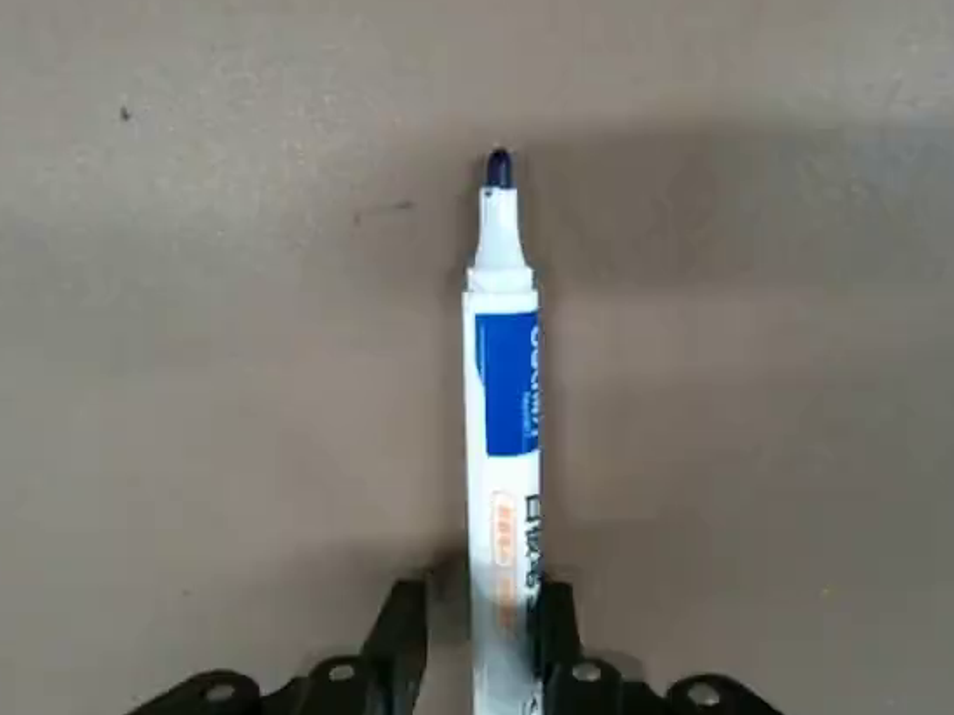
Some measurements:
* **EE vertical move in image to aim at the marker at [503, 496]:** Up
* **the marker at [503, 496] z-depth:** 5 inches
